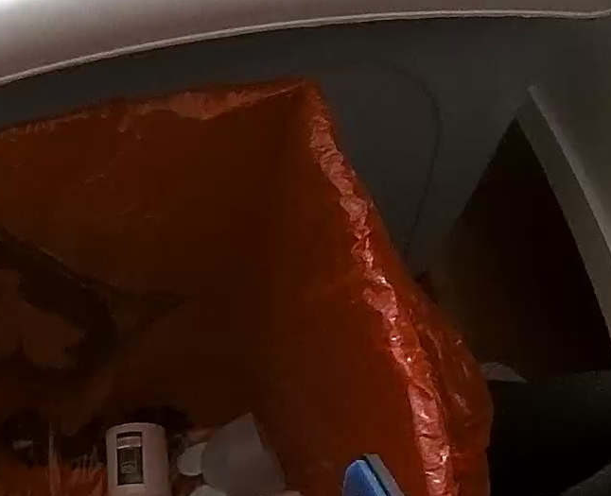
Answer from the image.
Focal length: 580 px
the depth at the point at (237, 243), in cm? Looks like 28.1cm.
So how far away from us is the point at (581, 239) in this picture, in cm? Somewhere near 43.9cm.
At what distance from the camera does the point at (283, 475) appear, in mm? The camera is 377mm from the point at (283, 475).
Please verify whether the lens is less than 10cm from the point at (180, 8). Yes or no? no
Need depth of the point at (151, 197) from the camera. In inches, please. Maybe 9.9in.
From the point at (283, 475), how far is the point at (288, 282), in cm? Straight line: 18.7cm.
